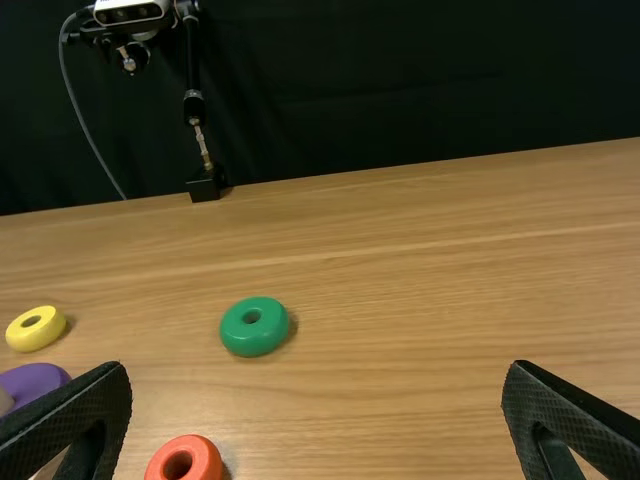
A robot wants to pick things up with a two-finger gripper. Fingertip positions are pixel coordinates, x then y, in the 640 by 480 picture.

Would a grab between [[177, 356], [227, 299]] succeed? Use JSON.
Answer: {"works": false, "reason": "misses"}

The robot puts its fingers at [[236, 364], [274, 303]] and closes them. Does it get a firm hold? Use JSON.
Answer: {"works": true}

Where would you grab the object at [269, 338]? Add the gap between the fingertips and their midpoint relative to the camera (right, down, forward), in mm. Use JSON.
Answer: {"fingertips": [[210, 347], [300, 316]], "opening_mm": 79, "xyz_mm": [-48, 76, 328]}

